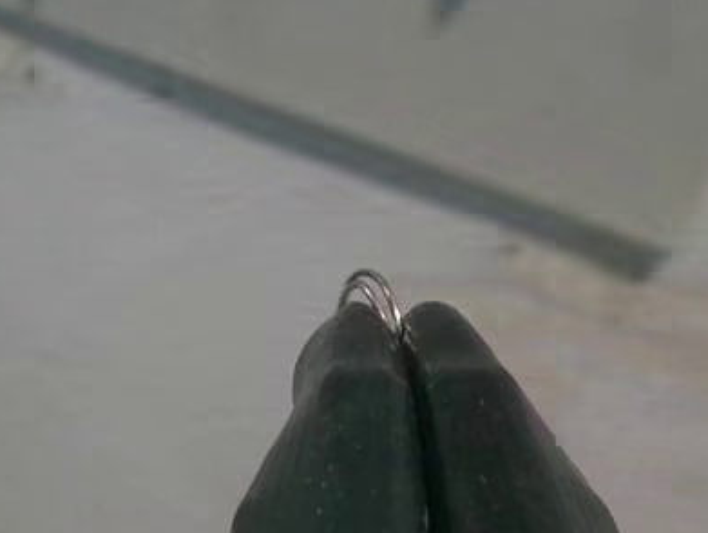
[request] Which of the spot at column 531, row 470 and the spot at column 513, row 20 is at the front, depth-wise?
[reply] The spot at column 531, row 470
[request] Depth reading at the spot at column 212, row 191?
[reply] 22.3 cm
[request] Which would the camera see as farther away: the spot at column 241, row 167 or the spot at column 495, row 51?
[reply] The spot at column 241, row 167
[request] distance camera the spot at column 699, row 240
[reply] 16.8 cm
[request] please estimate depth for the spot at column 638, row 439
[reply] 19.1 cm
